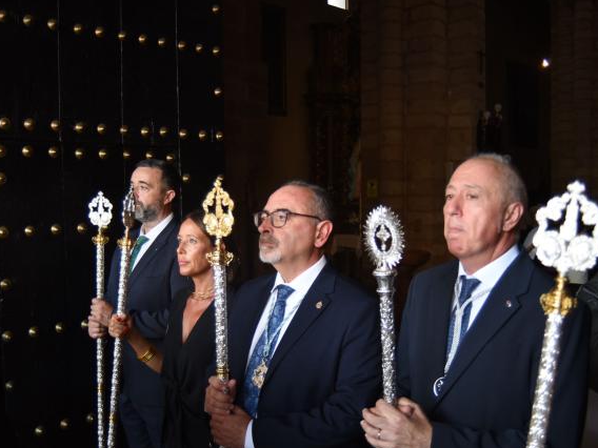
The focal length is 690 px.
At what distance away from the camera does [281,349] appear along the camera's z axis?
2.64 meters

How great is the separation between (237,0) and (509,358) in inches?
254

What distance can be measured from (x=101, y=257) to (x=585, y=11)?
14.1m

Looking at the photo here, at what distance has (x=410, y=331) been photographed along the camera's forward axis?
100 inches

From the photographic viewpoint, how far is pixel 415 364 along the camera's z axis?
7.95 ft

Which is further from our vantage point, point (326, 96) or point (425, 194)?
point (326, 96)

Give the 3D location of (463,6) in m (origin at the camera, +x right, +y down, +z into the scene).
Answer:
(2.32, -3.06, 9.67)

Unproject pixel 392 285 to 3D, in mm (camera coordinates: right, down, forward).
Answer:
(276, 183, 2028)

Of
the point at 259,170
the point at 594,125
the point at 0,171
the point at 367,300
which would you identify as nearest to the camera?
the point at 367,300

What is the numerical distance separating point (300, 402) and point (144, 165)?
1.91 metres

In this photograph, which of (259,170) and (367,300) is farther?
(259,170)

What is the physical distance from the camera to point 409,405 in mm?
2118

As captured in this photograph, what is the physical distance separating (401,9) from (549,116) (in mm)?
18760

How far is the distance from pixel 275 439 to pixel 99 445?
1.54 meters

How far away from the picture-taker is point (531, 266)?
2312 millimetres

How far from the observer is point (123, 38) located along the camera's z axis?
156 inches

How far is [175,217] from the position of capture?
4109 millimetres

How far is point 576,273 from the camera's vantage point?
224 inches

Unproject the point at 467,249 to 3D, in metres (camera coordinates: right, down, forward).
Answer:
(0.58, 0.09, 2.36)

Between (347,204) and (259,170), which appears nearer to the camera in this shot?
(259,170)

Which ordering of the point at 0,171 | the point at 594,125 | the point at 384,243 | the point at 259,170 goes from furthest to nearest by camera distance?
the point at 594,125
the point at 259,170
the point at 0,171
the point at 384,243

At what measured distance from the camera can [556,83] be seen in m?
15.1

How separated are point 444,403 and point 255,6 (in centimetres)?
727
